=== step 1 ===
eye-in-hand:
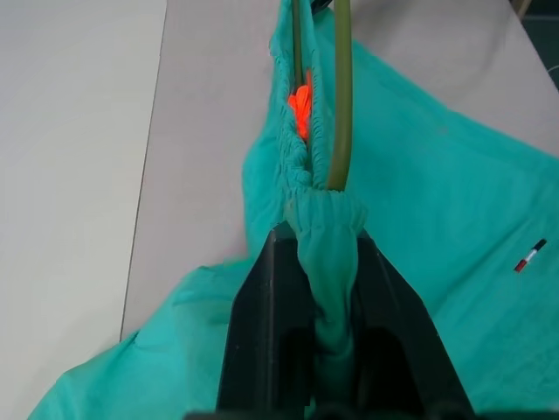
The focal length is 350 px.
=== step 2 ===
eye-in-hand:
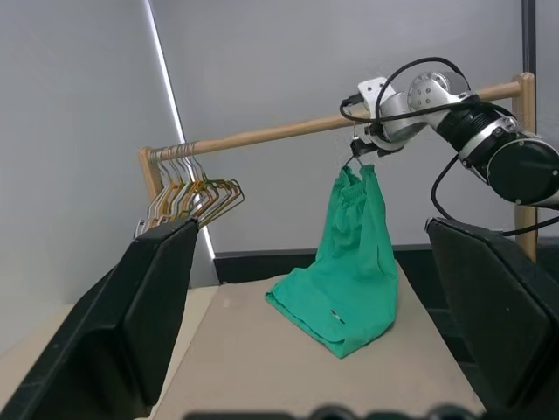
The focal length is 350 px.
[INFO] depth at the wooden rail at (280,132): 26.7 in.
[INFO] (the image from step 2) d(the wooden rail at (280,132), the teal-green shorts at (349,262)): 11.3 in.
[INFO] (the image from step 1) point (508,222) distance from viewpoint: 9.1 in.
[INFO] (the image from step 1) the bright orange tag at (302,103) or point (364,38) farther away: Point (364,38).
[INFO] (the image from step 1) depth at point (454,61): 11.8 in.
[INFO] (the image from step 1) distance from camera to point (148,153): 13.1 in.
